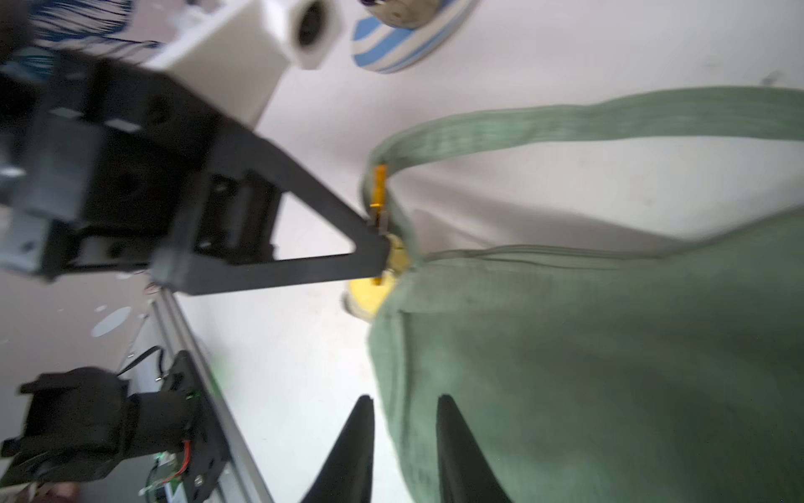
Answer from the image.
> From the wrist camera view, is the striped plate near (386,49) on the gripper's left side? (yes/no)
yes
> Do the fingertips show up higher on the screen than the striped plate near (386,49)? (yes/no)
No.
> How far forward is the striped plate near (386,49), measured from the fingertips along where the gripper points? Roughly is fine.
15 in.
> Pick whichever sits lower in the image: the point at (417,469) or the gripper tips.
The point at (417,469).
